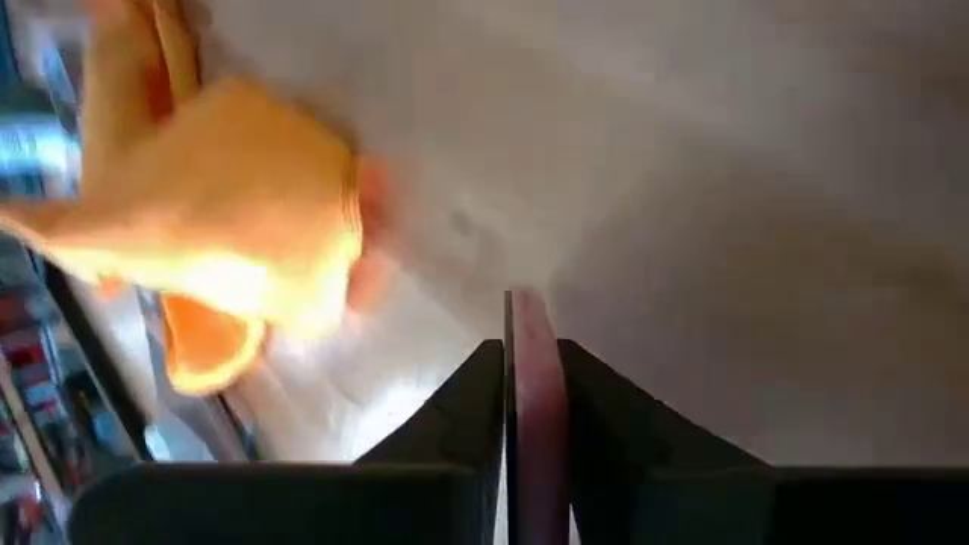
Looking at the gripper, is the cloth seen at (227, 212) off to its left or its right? left
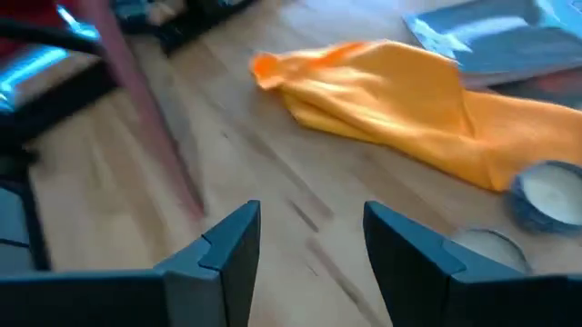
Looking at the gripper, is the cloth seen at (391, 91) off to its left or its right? right
